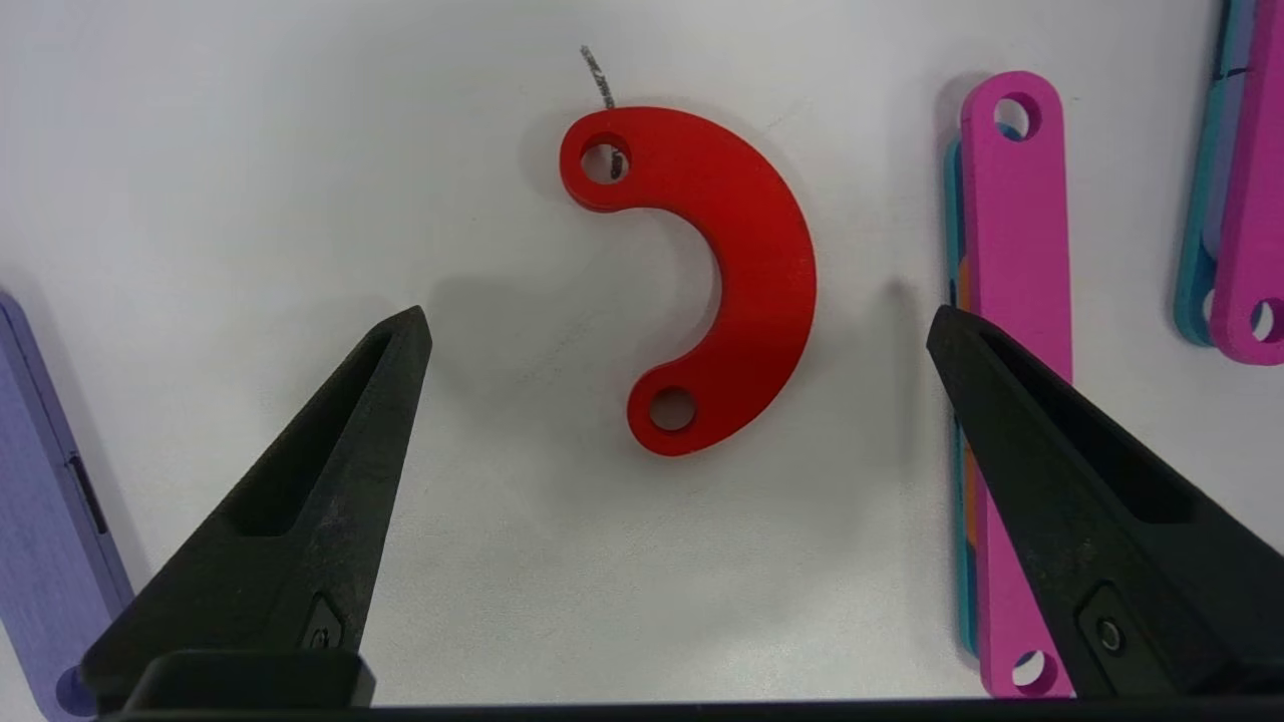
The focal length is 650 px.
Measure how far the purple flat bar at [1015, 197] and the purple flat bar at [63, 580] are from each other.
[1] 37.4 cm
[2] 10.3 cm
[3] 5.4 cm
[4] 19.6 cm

[4] 19.6 cm

